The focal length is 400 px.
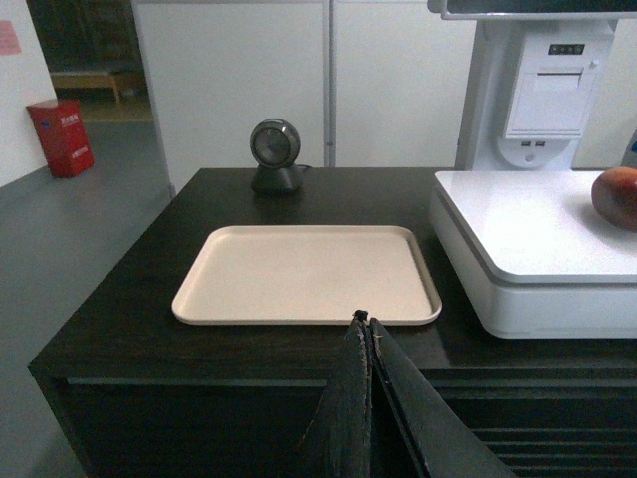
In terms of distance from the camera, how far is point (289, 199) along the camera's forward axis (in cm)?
73.6

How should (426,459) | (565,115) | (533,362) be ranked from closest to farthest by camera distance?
(426,459) < (533,362) < (565,115)

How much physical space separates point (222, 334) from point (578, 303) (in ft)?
1.15

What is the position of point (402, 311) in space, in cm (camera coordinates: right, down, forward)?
(8.2, 7.1, 44.7)

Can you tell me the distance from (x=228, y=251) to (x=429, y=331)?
0.994ft

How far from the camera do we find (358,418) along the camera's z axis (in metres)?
0.07

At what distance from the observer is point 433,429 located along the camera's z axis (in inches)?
2.53

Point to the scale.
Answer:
(518, 234)

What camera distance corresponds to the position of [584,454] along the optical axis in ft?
1.33

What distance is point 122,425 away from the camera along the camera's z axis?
1.360ft

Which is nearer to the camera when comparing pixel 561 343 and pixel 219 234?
pixel 561 343

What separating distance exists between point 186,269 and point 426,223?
36.9cm

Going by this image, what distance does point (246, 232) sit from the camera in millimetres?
616

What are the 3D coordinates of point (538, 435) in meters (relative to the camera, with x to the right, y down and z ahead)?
(0.209, 0.188, 0.394)

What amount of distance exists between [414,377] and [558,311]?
359mm

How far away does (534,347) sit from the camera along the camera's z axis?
39.5cm

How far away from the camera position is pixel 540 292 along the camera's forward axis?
36.5cm

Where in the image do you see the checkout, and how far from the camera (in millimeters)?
(128, 308), 458 millimeters

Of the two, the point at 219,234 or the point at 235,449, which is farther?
the point at 219,234

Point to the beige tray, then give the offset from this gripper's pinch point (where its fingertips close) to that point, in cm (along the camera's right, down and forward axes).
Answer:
(308, 274), offset (-3.6, 1.2, 41.9)
